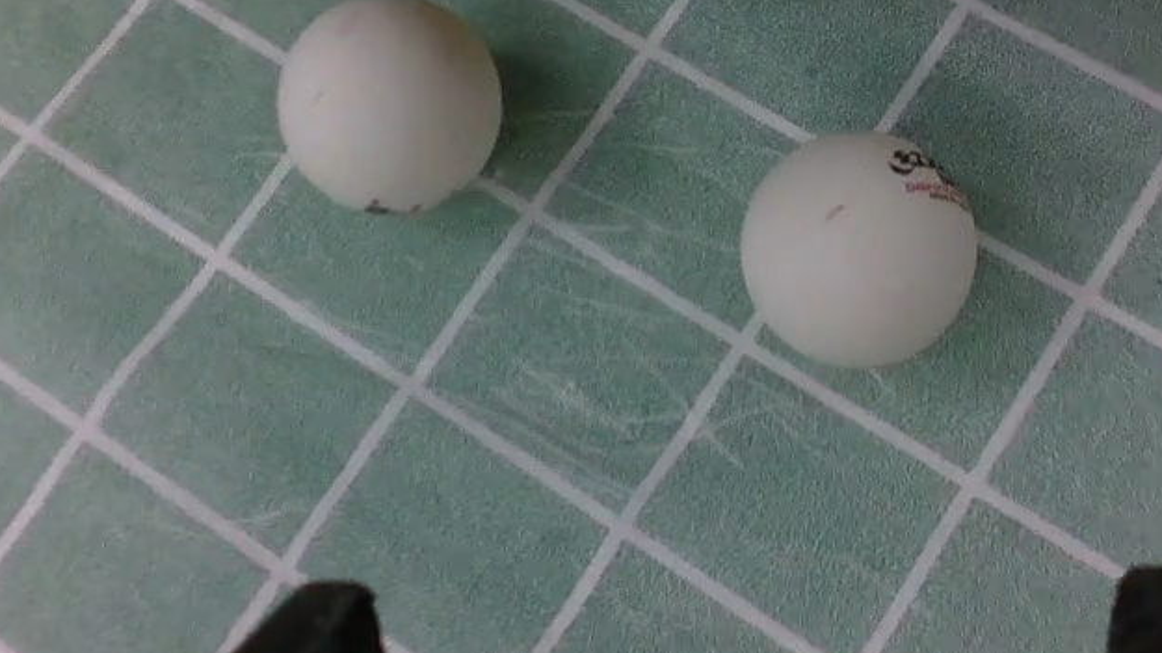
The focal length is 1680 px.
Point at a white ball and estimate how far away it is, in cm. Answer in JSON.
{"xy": [858, 240], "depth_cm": 24.5}
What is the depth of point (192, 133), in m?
0.303
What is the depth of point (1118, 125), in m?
0.274
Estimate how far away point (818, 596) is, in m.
0.264
